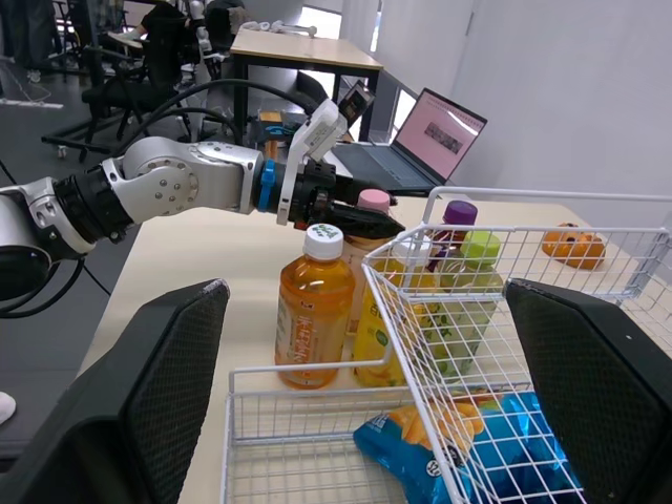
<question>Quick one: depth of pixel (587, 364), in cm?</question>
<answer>7.1</answer>
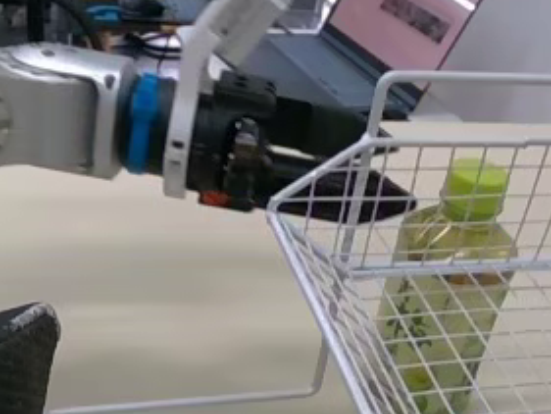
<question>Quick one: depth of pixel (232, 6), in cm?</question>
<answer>36.3</answer>
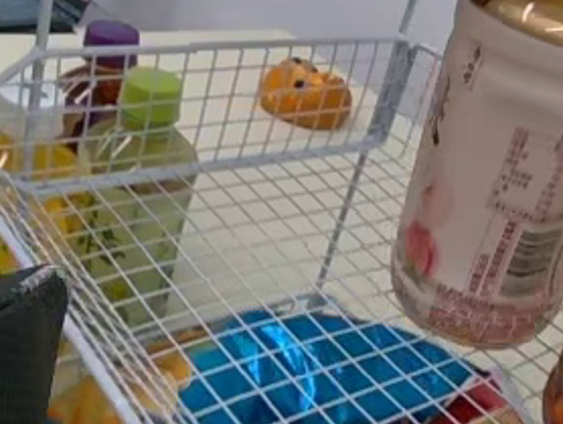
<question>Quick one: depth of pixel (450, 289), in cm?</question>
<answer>25.3</answer>
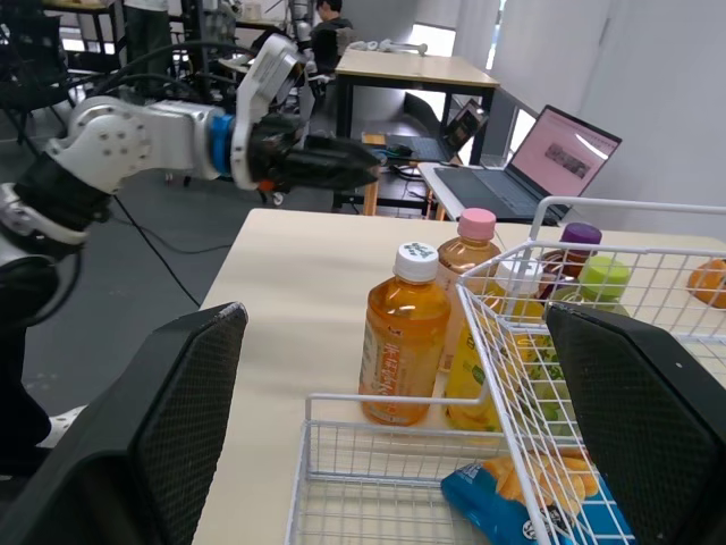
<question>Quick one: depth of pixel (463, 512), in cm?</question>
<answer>30.4</answer>
